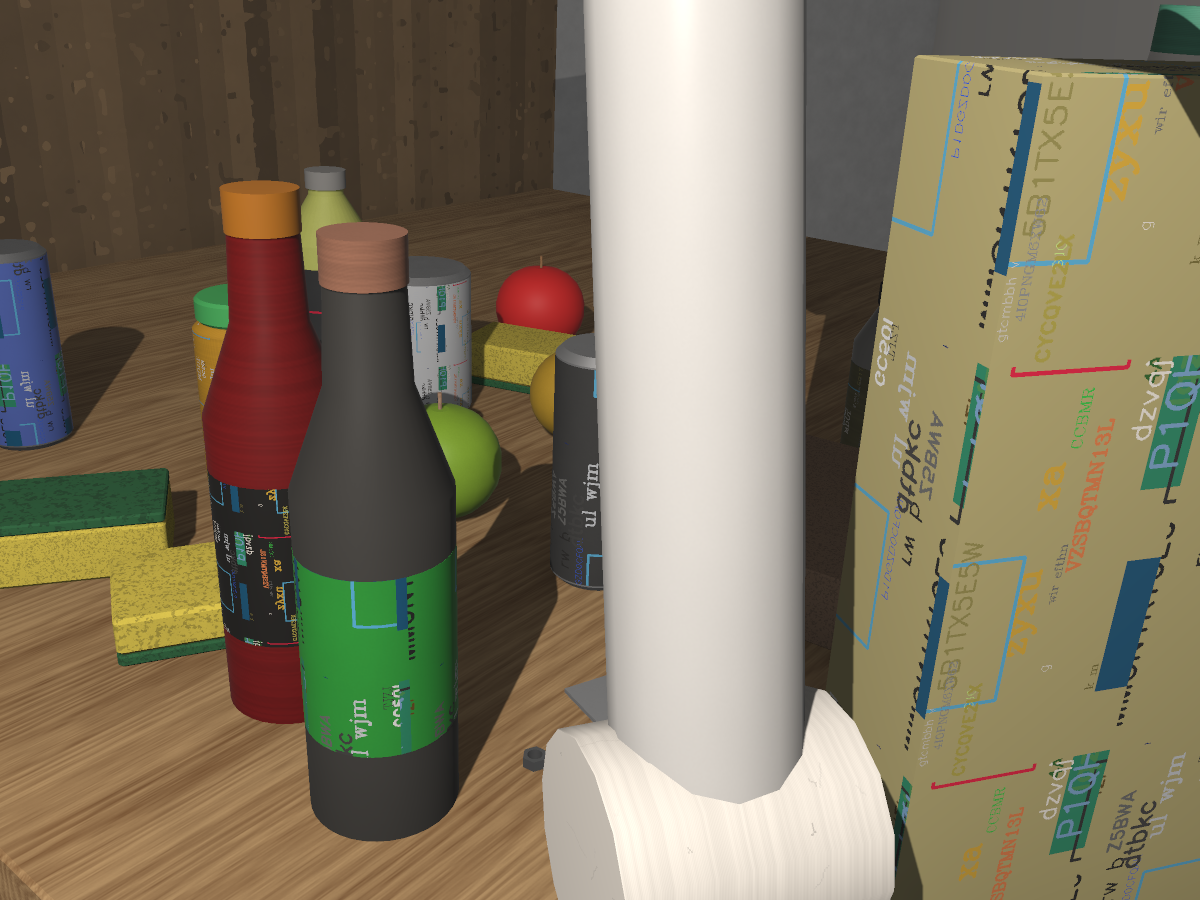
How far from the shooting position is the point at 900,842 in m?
0.362

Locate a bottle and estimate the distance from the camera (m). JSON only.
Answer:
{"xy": [374, 558], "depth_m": 0.390}

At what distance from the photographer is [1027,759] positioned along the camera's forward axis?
36.4cm

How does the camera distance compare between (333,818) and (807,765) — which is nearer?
(807,765)

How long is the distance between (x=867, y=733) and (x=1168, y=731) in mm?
101

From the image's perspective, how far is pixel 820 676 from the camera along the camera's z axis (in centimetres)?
55.4

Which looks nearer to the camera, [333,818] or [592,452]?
[333,818]

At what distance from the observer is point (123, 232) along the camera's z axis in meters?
1.233

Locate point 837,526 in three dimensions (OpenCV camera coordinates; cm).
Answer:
(12.9, 4.2, 61.5)

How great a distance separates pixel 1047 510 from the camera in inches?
12.78

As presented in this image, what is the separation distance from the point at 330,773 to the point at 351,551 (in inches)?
3.91

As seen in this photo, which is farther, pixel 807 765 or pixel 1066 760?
pixel 1066 760

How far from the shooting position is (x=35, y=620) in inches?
22.52

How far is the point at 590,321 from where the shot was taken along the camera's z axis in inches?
43.32

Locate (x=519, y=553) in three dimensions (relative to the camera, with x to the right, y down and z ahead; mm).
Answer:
(-47, 60, 658)

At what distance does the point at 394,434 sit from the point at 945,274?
0.611 ft

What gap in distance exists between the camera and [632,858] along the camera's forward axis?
249mm

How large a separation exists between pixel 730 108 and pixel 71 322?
94.9 cm
